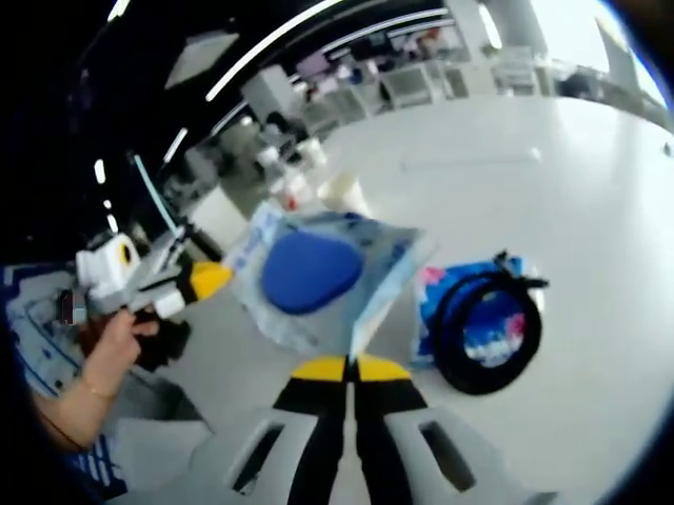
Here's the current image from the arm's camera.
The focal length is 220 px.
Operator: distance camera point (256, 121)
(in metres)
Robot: ~4.581 m.
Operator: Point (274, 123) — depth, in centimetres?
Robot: ~257.0 cm.
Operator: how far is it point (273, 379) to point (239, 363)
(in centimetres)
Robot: ~8.0 cm.
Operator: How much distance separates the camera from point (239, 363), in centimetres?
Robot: ~28.5 cm.
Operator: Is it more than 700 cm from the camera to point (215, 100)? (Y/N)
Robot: N.
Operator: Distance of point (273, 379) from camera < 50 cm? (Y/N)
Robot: Y.
